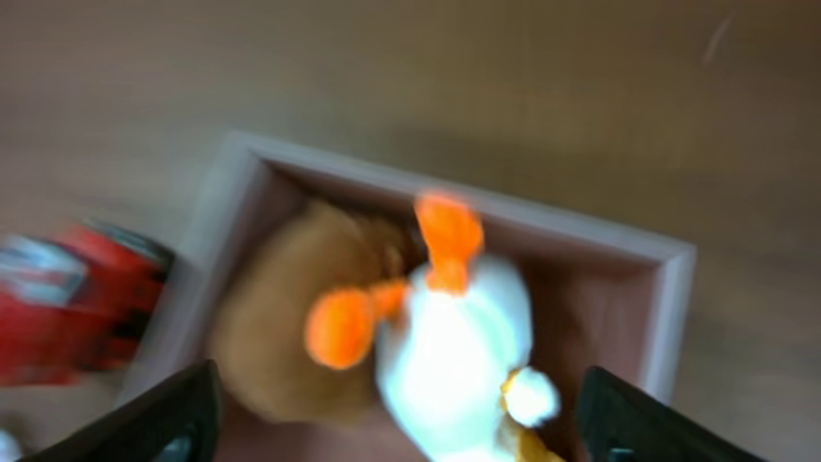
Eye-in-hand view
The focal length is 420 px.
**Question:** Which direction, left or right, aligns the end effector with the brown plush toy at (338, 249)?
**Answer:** Left

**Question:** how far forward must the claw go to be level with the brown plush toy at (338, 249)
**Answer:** 3.9 in

